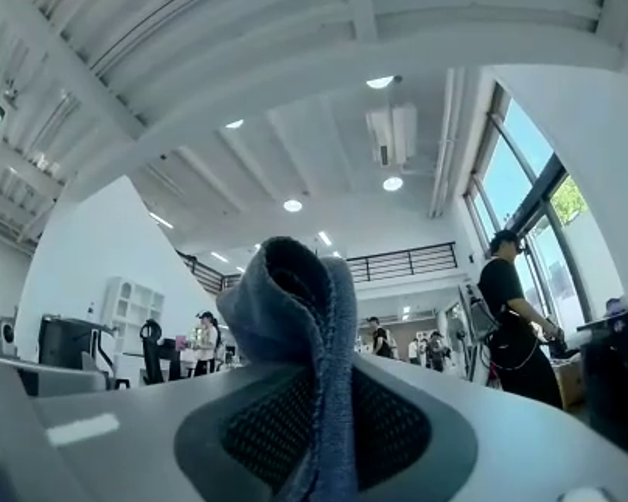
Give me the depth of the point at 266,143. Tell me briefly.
Looking through the camera, the point at 266,143 is about 230.7 in away.

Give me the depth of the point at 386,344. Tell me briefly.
Looking through the camera, the point at 386,344 is about 168.5 in away.

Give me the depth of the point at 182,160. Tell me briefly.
Looking through the camera, the point at 182,160 is about 240.8 in away.

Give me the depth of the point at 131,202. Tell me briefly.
Looking through the camera, the point at 131,202 is about 144.3 in away.

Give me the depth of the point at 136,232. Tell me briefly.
Looking through the camera, the point at 136,232 is about 145.5 in away.

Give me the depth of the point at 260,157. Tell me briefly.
Looking through the camera, the point at 260,157 is about 249.1 in away.

